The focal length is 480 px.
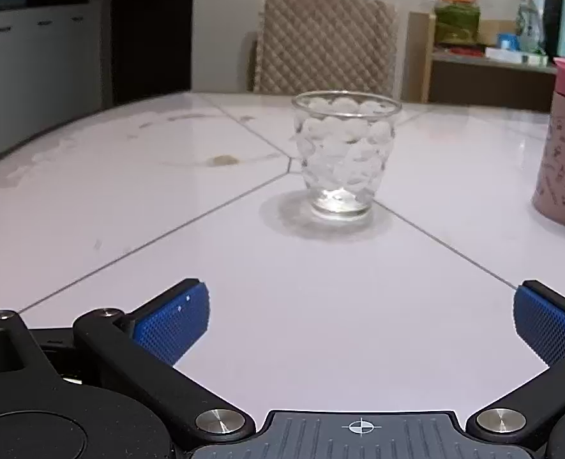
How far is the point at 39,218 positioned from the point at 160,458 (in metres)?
0.362

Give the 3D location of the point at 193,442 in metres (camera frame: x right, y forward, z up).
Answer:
(-0.015, 0.069, -0.033)

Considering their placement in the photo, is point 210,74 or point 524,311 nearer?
point 524,311

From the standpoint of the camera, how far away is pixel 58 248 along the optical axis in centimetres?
32.9

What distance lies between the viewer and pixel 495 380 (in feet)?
0.710

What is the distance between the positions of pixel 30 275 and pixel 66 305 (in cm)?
4.7

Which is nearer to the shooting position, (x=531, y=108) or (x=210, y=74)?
(x=531, y=108)

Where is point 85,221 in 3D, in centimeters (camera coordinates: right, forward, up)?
(-16.0, 36.6, 0.2)

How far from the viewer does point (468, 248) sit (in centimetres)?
33.7

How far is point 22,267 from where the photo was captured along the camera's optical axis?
301mm

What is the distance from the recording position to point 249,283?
0.302 metres

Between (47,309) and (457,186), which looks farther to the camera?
(457,186)

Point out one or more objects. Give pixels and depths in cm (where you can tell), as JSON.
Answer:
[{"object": "white round table", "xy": [104, 206], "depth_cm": 39.3}, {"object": "quilted chair", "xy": [324, 43], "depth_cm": 134.5}, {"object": "clear dimpled glass", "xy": [345, 155]}]

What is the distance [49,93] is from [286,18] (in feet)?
5.917

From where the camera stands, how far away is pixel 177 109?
2.311ft

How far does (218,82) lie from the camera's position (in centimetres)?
159.3

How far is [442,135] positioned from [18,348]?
0.604 m

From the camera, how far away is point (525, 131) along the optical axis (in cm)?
64.3
